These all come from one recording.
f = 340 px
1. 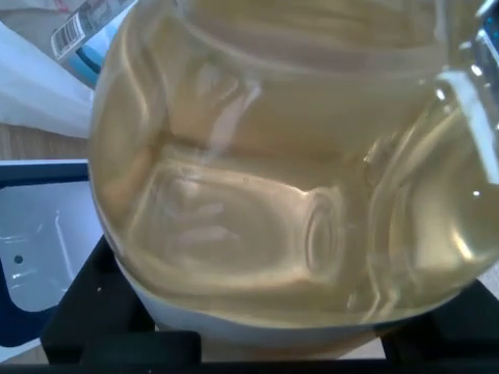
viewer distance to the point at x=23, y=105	0.191 m
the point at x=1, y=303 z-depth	0.139 m
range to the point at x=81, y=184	0.194 m
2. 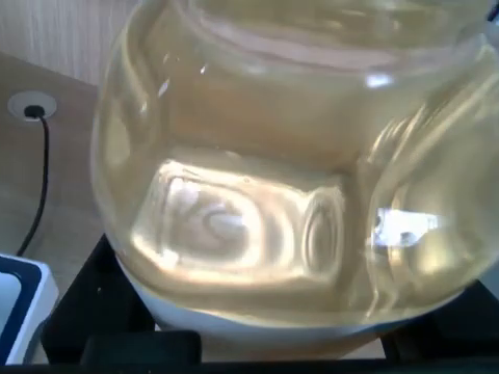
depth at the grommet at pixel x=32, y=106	0.426 m
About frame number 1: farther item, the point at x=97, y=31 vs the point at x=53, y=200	the point at x=97, y=31
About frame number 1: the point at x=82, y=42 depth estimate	0.231 m
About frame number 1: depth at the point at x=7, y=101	0.188 m
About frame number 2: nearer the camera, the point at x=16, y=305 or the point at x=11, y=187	the point at x=16, y=305
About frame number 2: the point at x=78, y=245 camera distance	0.346 m
